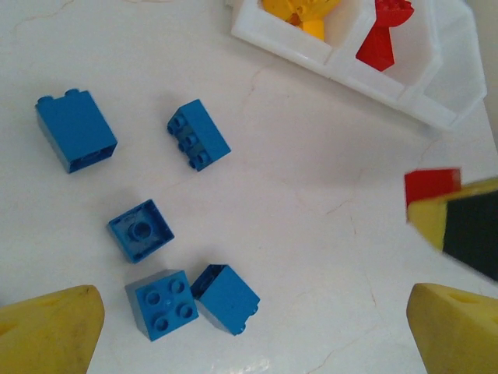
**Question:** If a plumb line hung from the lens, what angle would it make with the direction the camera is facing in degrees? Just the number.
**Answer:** 33

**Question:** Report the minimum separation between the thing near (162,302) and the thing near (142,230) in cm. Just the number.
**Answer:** 1.1

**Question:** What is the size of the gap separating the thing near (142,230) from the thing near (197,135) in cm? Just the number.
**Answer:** 4.6

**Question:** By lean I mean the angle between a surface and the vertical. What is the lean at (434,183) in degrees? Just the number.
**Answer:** 31

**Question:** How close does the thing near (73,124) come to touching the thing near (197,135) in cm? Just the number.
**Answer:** 4.4

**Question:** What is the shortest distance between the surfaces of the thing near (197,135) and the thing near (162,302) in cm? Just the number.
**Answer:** 7.9

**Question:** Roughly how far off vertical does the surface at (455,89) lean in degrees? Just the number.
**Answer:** 1

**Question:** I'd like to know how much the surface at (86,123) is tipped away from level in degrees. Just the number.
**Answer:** 0

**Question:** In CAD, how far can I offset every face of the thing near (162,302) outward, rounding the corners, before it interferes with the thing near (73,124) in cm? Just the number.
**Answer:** 8.2

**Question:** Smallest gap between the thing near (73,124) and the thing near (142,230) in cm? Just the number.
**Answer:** 4.0

